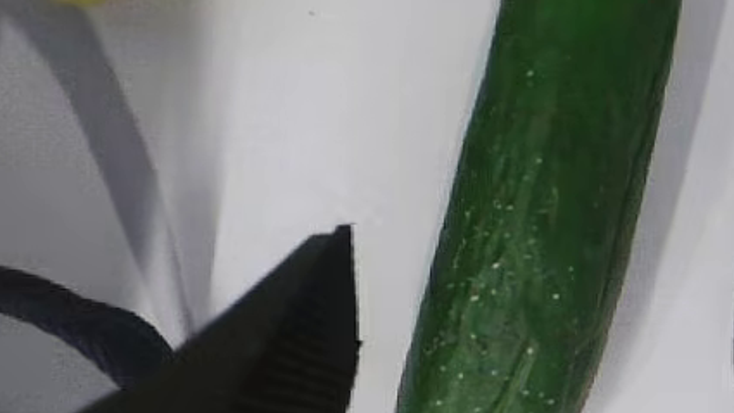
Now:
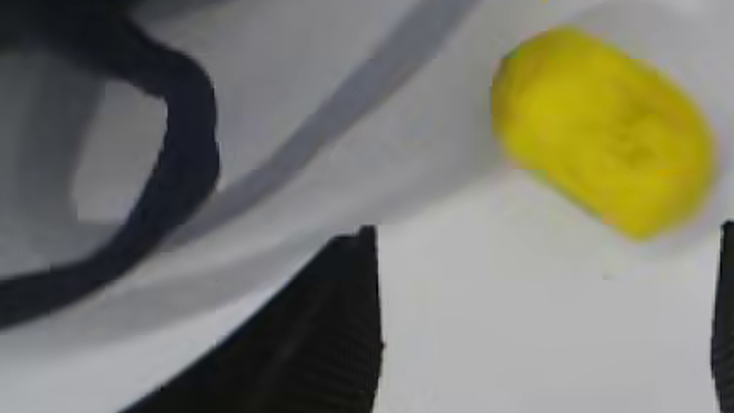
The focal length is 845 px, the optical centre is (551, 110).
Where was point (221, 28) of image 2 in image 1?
out of view
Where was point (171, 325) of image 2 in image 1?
out of view
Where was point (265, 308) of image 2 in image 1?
on the gripper
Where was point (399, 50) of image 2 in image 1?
out of view
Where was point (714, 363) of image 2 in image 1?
on the gripper
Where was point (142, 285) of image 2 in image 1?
out of view
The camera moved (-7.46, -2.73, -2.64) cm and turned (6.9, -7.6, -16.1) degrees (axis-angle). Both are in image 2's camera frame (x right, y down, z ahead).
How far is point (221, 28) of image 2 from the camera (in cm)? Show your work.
In image 1: out of view, so can't triangulate
Depth ~ 30.9 cm
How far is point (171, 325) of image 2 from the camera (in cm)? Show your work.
In image 1: out of view, so can't triangulate
Depth ~ 30.8 cm
